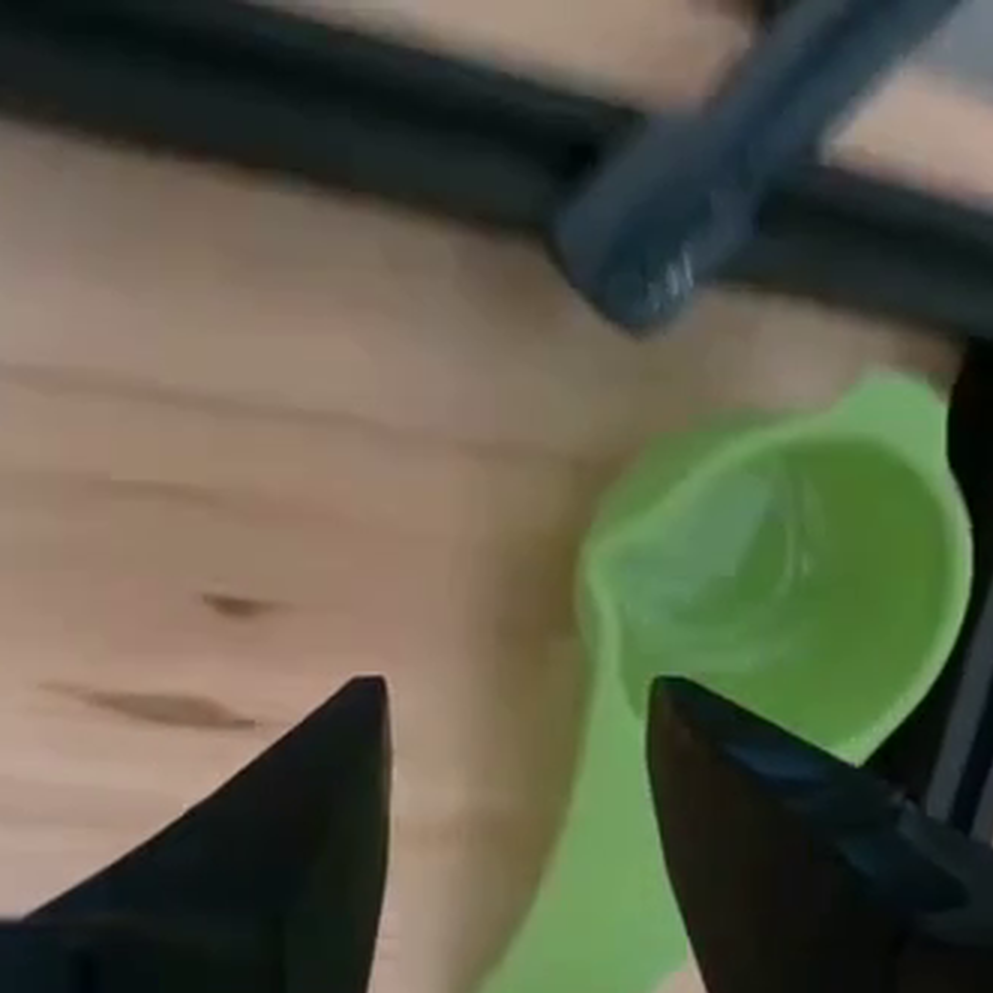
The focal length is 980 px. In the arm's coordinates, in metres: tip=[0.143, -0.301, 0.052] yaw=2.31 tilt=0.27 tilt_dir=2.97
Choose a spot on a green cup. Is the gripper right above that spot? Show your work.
Green cup: at (763, 604)
Spot straight below the gripper: (419, 583)
Offset right in the picture ≈ 0.065 m
Offset up in the picture ≈ -0.006 m
Picture right, in the arm's axes = (cos(yaw), sin(yaw)) = (cos(2.31), sin(2.31)) = (-0.674, 0.739)
Picture up, in the arm's axes = (-sin(yaw), cos(yaw)) = (-0.739, -0.674)
Move = offset right · picture right + offset up · picture up = 0.065 · (-0.674, 0.739) + (-0.006) · (-0.739, -0.674) = (-0.039, 0.052) m
Goal = tip + move = (0.143, -0.301) + (-0.039, 0.052) = (0.104, -0.249) m
Distance to move = √((-0.039)² + 0.052²) = 0.065 m
Lined up (within 0.02 m)? 0.065 ≥ 0.02, so no
